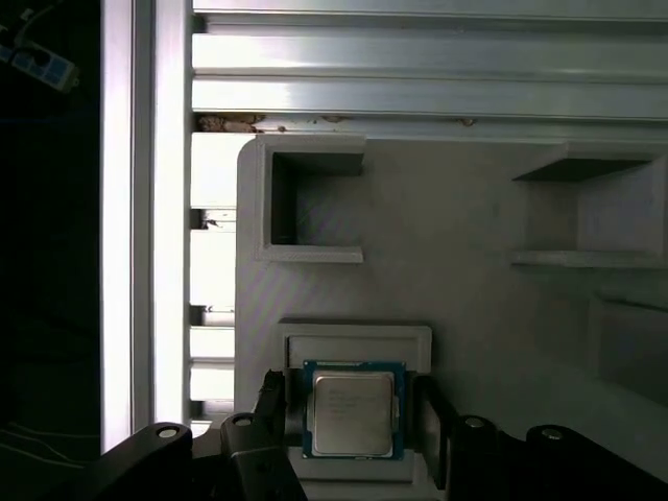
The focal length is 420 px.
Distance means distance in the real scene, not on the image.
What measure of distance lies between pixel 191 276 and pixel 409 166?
10.0 centimetres

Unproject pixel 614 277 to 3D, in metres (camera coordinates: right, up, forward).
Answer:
(0.113, -0.007, 0.164)

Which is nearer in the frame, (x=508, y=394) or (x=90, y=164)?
(x=508, y=394)

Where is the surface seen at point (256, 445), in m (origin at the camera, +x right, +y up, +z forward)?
(-0.017, -0.043, 0.094)

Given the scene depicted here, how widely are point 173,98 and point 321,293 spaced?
0.331ft

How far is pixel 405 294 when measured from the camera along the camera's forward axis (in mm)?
164

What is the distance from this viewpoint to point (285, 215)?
145 millimetres

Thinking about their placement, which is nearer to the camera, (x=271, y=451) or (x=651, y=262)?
(x=271, y=451)

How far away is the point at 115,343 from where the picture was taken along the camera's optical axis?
6.72 inches

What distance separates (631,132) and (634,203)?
0.06 meters

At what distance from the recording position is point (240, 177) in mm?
165

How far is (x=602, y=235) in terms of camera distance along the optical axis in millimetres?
149

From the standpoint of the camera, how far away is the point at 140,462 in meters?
0.09

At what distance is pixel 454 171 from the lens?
163mm

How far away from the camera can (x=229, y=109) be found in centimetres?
17.0

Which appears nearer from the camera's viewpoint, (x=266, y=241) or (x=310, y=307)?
(x=266, y=241)

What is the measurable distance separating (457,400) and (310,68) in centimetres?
14.8
